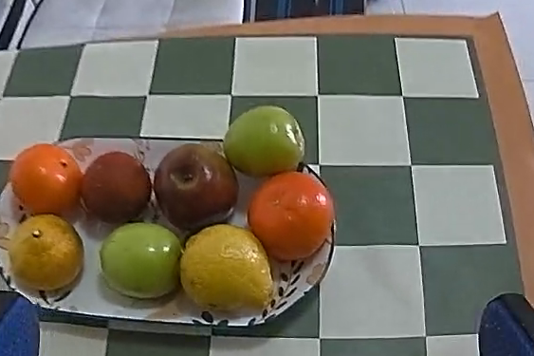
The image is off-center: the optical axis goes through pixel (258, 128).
<question>how far is the lemon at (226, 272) from the camera along each axis (x right, y down, z forward)? give three numbers in inches.</question>
<answer>-0.8, 3.5, 14.9</answer>
<question>Identify the green apple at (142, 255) and give its position relative to the camera as x, y, z in inches, using the axes x right, y down, z forward.</question>
<answer>-3.1, 3.3, 15.6</answer>
